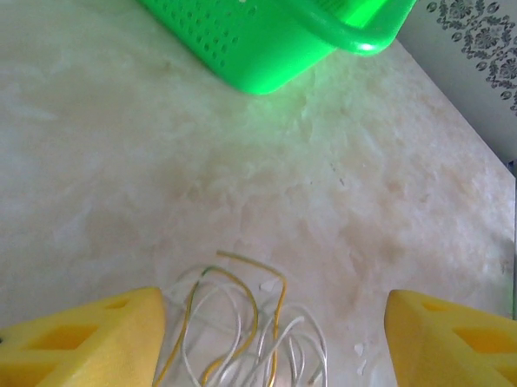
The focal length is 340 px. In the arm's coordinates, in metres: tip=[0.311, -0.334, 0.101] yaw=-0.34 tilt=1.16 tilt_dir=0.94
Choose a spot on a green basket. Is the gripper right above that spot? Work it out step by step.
Green basket: at (259, 26)
Spot straight below the gripper: (170, 347)
Error right in the picture ≈ -0.003 m
Error up in the picture ≈ 0.150 m
Picture right, in the arm's axes = (cos(yaw), sin(yaw)) = (cos(-0.34), sin(-0.34)) = (0.943, -0.333)
Picture up, in the arm's axes = (-sin(yaw), cos(yaw)) = (0.333, 0.943)
Move = error right × picture right + error up × picture up = -0.003 × (0.943, -0.333) + 0.150 × (0.333, 0.943) = (0.047, 0.142) m
New position = tip + move = (0.311, -0.334) + (0.047, 0.142) = (0.358, -0.192) m
Length of the move = √(0.047² + 0.142²) = 0.150 m
Lined up (within 0.02 m)? 0.150 ≥ 0.02, so no
